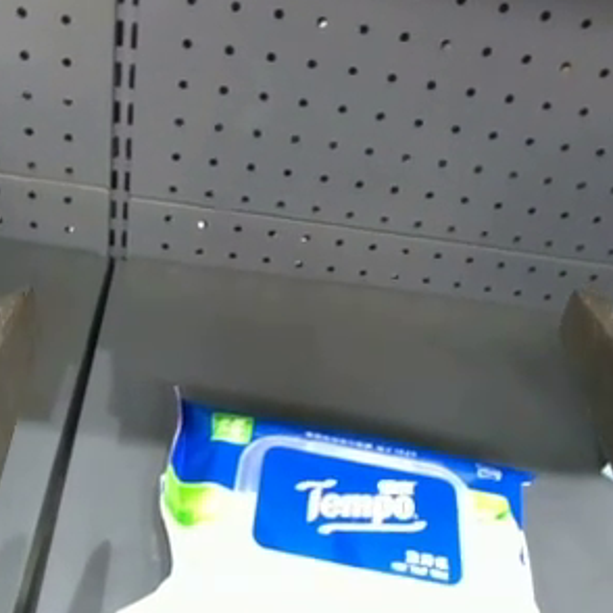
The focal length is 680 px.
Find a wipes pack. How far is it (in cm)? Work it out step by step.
Position in the image: (353, 564)
Endpoints: (164, 517), (529, 580)
Size in the image = √((529 - 164)² + (580 - 517)²) = 370 px
Actual size ≈ 17.4 cm
Depth = focal length · actual size / size in the image = 680 · 17.4 / 370 = 32.0 cm
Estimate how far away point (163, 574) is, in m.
0.335
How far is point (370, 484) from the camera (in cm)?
32.8
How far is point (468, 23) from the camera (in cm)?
38.8
